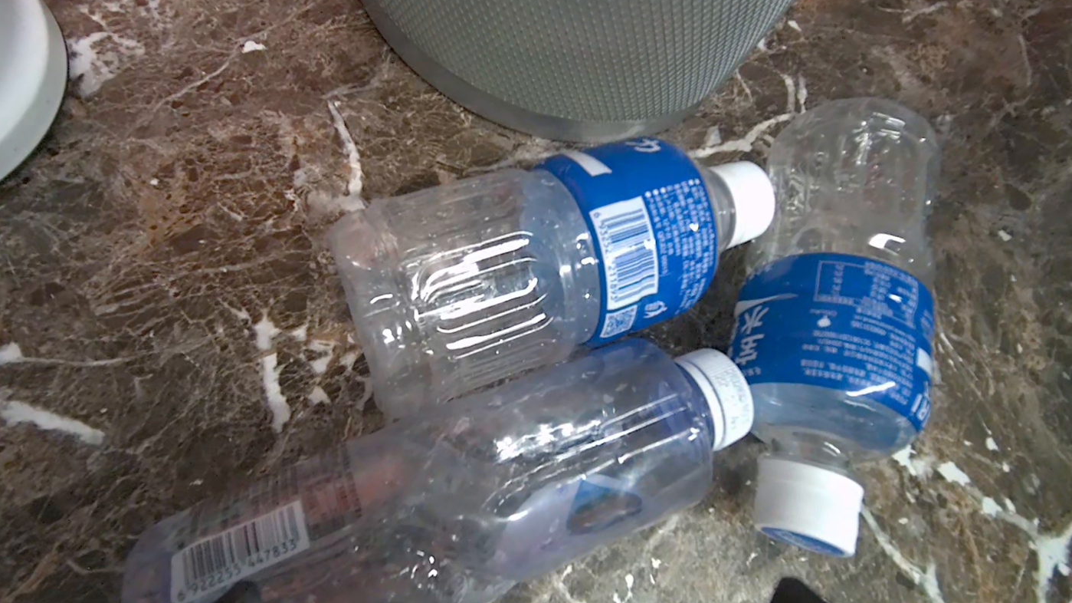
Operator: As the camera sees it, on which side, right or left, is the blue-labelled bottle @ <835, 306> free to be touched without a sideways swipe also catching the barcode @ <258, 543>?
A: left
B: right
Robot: B
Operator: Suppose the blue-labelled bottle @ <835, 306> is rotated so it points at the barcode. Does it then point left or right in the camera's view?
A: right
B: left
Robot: B
